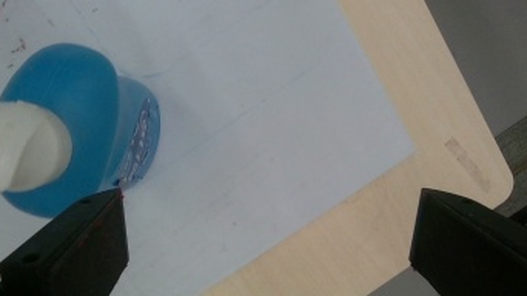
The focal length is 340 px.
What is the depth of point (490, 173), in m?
0.363
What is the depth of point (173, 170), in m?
0.317
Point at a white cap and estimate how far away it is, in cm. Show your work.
Pixel: (20, 151)
Endpoints: (20, 102), (20, 190)
Size in the image = 190 - 102 = 88 px
Actual size ≈ 3.2 cm
Distance = focal length * actual size / size in the image = 340 * 3.2 / 88 = 12.4 cm
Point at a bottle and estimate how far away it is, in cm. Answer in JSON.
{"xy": [65, 137], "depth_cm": 13.4}
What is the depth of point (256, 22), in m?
0.306
